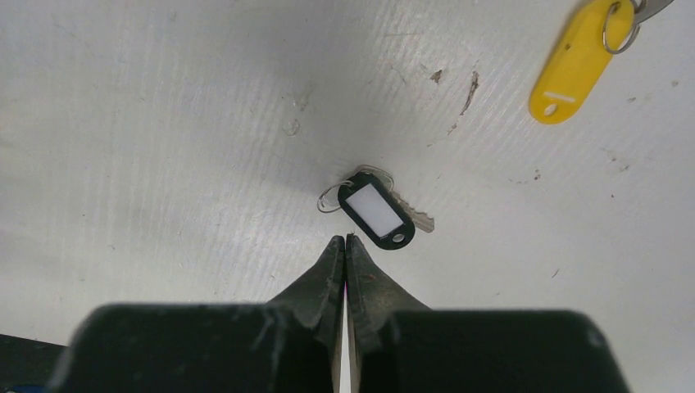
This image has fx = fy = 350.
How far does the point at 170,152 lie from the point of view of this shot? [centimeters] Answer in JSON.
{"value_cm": 15.0}

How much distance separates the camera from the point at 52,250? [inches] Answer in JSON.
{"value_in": 6.8}

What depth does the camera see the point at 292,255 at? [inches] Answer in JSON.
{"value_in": 7.3}

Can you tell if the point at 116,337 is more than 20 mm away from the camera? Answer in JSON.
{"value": true}

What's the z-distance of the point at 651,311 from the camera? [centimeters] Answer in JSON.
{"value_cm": 23.1}

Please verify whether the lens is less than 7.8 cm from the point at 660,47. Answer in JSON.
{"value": false}

